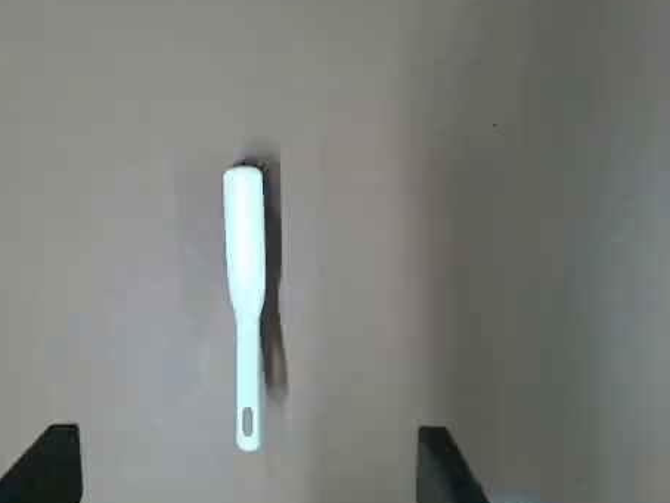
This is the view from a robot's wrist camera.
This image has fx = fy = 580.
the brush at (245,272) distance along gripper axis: 407 mm
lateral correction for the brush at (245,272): left
